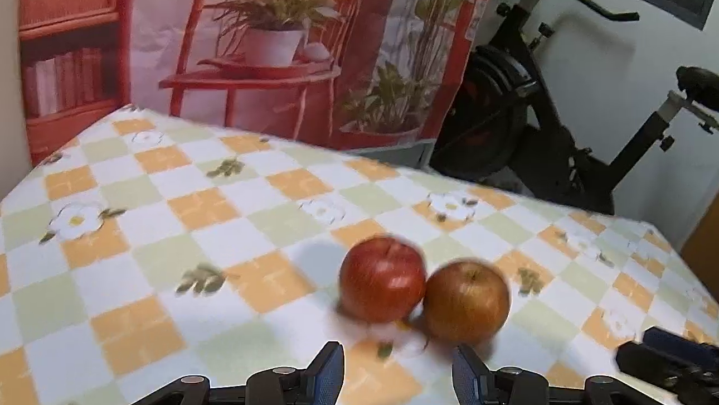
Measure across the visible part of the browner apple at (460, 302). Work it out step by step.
True size ≈ 6.2 cm
Edges: (424, 299), (510, 306)
Size in pixels = √((510 − 424)² + (306 − 299)²) = 86 px
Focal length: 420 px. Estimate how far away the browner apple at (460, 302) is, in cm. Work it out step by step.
Depth = focal length × true size ÷ size in pixels = 420 × 6.2 ÷ 86 = 30.3 cm
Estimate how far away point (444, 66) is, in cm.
121.4
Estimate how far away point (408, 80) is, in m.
1.159
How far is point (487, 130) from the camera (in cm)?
139.5
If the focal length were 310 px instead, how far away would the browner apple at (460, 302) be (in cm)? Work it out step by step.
Depth = focal length × true size ÷ size in pixels = 310 × 6.2 ÷ 86 = 22.3 cm
